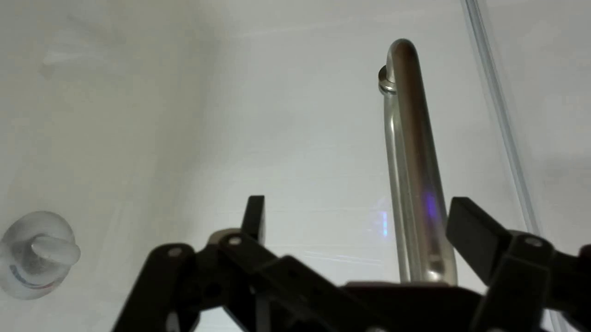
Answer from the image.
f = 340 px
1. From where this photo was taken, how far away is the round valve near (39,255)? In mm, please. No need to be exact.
approximately 622 millimetres
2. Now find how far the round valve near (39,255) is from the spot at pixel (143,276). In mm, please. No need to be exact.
approximately 694 millimetres
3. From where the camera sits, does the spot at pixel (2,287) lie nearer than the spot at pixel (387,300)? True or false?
false
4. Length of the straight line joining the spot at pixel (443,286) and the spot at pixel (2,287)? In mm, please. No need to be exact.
approximately 805 millimetres
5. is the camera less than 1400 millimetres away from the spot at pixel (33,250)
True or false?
true
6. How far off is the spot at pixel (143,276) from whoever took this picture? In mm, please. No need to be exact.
approximately 94 millimetres
